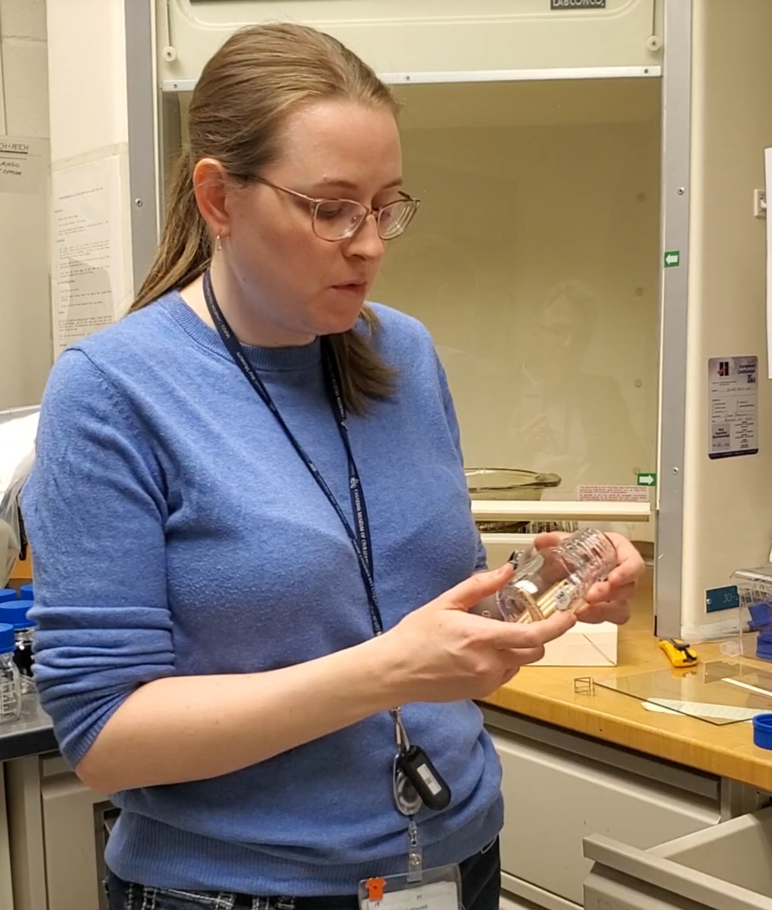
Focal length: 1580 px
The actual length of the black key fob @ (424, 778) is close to 5 centimeters.
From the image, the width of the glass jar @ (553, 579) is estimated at 5 centimeters.
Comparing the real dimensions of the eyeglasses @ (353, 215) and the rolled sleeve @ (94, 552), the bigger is the rolled sleeve.
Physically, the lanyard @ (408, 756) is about 52 centimeters in length.
